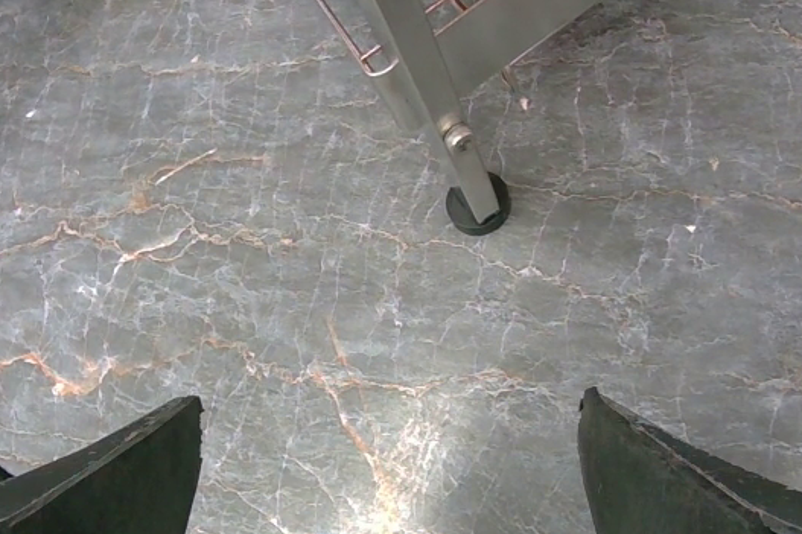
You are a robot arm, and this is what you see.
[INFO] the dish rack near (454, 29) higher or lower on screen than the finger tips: higher
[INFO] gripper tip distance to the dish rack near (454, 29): 106 millimeters
